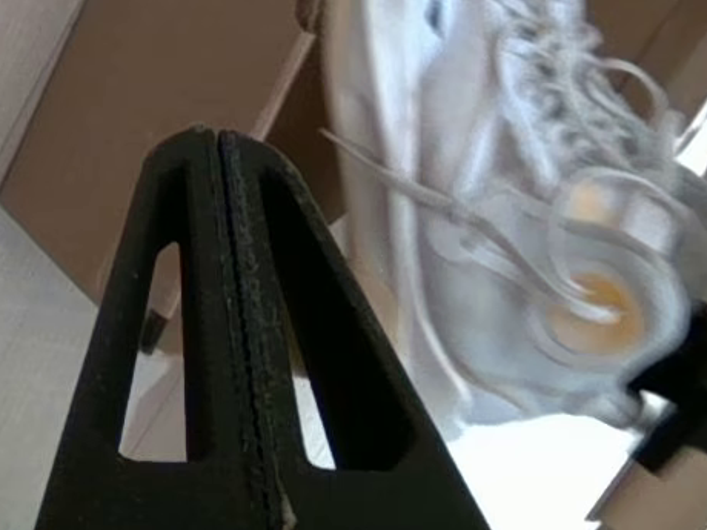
**Question:** I'd like the distance from the camera to the point at [464, 169].
**Answer:** From where the picture was taken, the point at [464, 169] is about 0.371 m away.

**Question:** Tell me how much more distant the point at [547, 495] is than the point at [152, 33].
**Answer:** Depth-wise, the point at [547, 495] exceeds the point at [152, 33] by 0.725 m.

**Question:** The shoes @ [466, 40] to the point at [620, 495], how far?
**Answer:** The Euclidean distance from the shoes @ [466, 40] to the point at [620, 495] measures 0.925 m.

**Question:** whether the shoes @ [466, 40] is farther from the viewer than the point at [620, 495]
**Answer:** no

**Question:** ok so the point at [199, 16] and the point at [538, 352], which one is further away from the camera in this shot
**Answer:** Ranking the point at [199, 16] and the point at [538, 352] by depth, the farther comes out as the point at [538, 352].

**Question:** Depth estimate for the point at [411, 218], please.
**Answer:** From the lens, the point at [411, 218] is about 0.369 m away.

**Question:** What distance separates the point at [411, 218] from the point at [152, 33]?
**Answer:** The vector from the point at [411, 218] to the point at [152, 33] has a length of 0.114 m.

